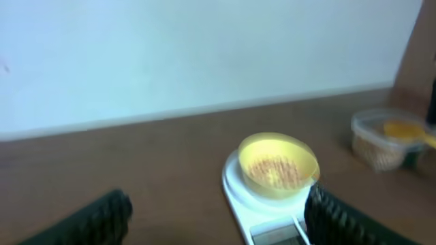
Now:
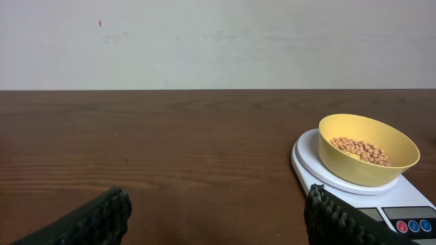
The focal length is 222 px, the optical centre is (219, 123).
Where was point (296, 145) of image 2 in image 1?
[224, 172]
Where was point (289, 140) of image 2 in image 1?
[220, 166]
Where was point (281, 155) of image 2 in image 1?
[215, 183]
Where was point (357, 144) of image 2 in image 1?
[276, 162]
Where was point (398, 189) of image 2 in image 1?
hidden
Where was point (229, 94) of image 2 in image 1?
[163, 125]
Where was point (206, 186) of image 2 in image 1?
[143, 234]
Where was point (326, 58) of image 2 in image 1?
[248, 78]
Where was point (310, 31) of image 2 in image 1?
[229, 57]
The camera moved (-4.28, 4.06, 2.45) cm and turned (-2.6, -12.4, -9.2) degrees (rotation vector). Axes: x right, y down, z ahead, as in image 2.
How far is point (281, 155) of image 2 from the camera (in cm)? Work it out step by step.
Match in image 1: (215, 183)
Lens distortion: small
Without the rotation = (215, 183) rotated by (2.6, 12.4, 9.2) degrees = (254, 176)
Disparity in x = 254 - 281 = -27 px
Pixels from centre = 254 - 219 = 35 px
Depth = (focal length × move right - pixels from centre × move ahead) / disparity = (222 × (-4.28) - 35 × 2.45) / (-27) = (-950.16 - 85.75) / (-27) = -1035.91 / (-27) = 38.4 cm
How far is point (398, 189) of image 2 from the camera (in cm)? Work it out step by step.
Match in image 1: hidden, so can't triangulate
Depth ≈ 29.4 cm
